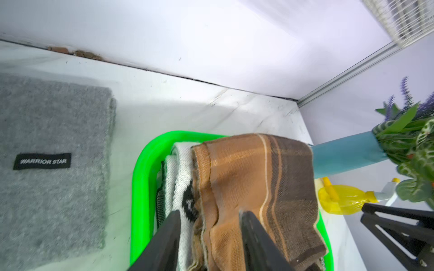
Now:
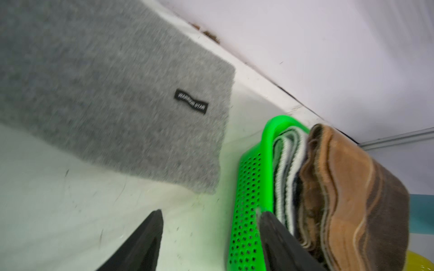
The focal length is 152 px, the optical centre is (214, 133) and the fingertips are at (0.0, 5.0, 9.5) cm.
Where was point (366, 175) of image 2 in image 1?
[261, 162]
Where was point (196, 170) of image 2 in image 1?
[69, 237]
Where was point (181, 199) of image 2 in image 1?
[76, 264]
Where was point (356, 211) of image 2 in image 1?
[251, 203]
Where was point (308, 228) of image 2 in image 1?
[195, 246]
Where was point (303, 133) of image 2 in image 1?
[183, 151]
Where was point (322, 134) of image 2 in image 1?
[196, 154]
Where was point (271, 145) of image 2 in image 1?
[145, 178]
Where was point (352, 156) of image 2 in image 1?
[239, 158]
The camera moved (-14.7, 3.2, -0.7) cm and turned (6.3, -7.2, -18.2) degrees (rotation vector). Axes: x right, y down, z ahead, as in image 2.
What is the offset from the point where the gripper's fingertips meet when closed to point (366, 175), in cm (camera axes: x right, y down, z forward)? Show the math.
In image 1: (261, 162)
Lens distortion: small
With the camera's turn undone = (261, 162) rotated by (-6.3, 7.2, 18.2) degrees = (269, 199)
Parallax in x = 269 - 366 = -97 px
Pixels from centre = 269 - 214 = 55 px
Depth = (focal length * move right - pixels from centre * move ahead) / parallax = (152 * (-14.7) - 55 * (-0.7)) / (-97) = (-2234.4 - (-38.5)) / (-97) = -2195.9 / (-97) = 22.6 cm
Right of the camera ≈ 22.6 cm
Down from the camera ≈ 5.8 cm
Offset = (right, down, depth) - fingertips = (22.6, 5.8, 22.6) - (0.0, 5.0, 9.5) = (22.6, 0.8, 13.1) cm
Between the fingers? no
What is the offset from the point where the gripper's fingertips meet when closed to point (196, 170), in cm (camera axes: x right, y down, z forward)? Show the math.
In image 1: (69, 237)
Lens distortion: small
With the camera's turn undone = (69, 237) rotated by (-6.3, 7.2, 18.2) degrees = (69, 202)
Parallax in x = 69 - 196 = -127 px
Pixels from centre = 69 - 214 = -145 px
Depth = (focal length * move right - pixels from centre * move ahead) / parallax = (152 * (-14.7) - (-145) * (-0.7)) / (-127) = (-2234.4 - 101.5) / (-127) = -2335.9 / (-127) = 18.4 cm
Right of the camera ≈ -2.2 cm
Down from the camera ≈ 4.2 cm
Offset = (right, down, depth) - fingertips = (-2.2, 4.2, 18.4) - (0.0, 5.0, 9.5) = (-2.2, -0.8, 8.9) cm
Between the fingers? no
